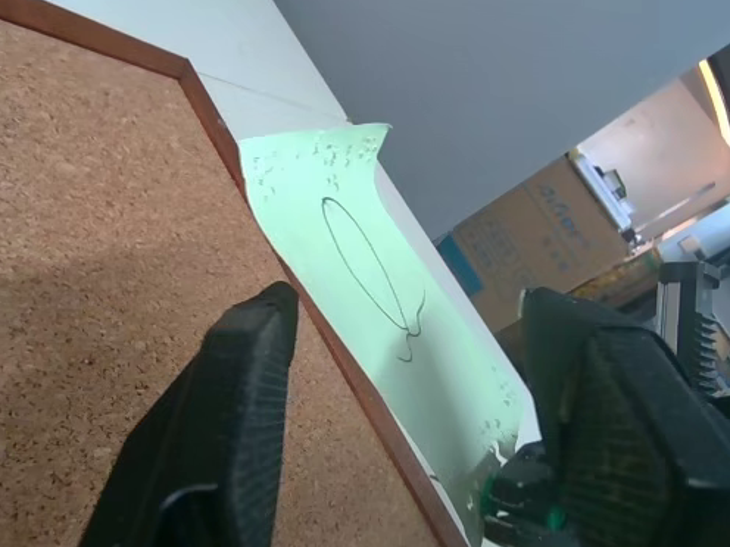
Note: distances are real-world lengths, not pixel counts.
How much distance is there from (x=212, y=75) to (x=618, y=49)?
50.2 cm

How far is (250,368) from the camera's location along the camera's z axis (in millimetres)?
72

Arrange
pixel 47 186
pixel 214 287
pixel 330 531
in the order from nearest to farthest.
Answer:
pixel 47 186 → pixel 330 531 → pixel 214 287

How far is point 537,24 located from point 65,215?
0.624 m

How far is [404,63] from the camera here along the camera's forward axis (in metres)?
0.704

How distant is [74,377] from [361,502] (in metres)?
0.118

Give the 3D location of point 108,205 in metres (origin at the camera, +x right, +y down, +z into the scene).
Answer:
(-0.085, -0.023, 0.190)

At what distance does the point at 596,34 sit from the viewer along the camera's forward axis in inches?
25.33

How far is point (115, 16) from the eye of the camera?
282 mm

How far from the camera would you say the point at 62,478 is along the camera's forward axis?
0.419ft

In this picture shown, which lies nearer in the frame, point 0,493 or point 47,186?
point 0,493

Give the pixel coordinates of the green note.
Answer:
[389,328]

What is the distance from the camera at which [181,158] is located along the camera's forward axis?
24.3 centimetres

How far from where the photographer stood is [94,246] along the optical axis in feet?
0.572

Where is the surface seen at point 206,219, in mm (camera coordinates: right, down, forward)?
(-64, -22, 234)

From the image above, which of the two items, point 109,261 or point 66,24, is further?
point 66,24

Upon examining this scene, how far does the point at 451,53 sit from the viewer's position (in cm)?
68.7

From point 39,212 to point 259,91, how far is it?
0.255 metres
